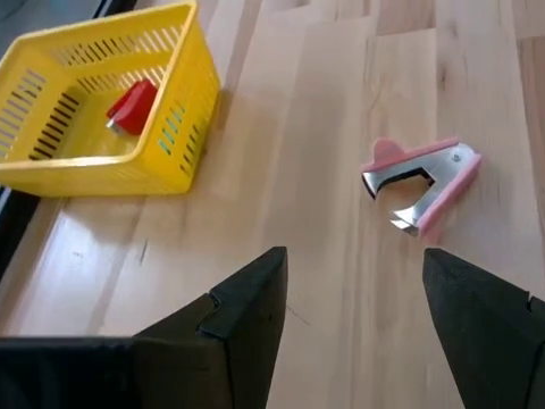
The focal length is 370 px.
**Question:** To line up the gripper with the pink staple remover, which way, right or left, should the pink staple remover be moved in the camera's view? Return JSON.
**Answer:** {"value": "left"}

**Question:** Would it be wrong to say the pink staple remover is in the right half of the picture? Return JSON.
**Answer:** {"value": "no"}

